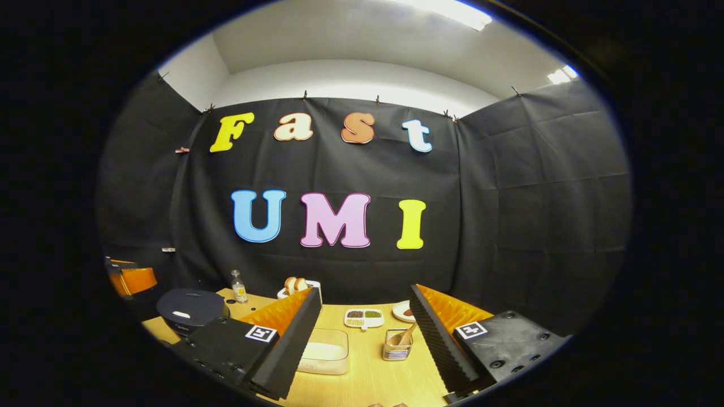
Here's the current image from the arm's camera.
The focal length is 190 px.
Estimate the distance from the camera to point (404, 159). Roughly is fine.
Answer:
Around 1070 mm.
Give the 3D distance separating point (485, 275) and point (492, 174). Roughly is fine.
Answer:
Around 731 mm.
Now find how far point (332, 194) is from point (487, 118). Roughly is fine.
Answer:
Around 1321 mm.
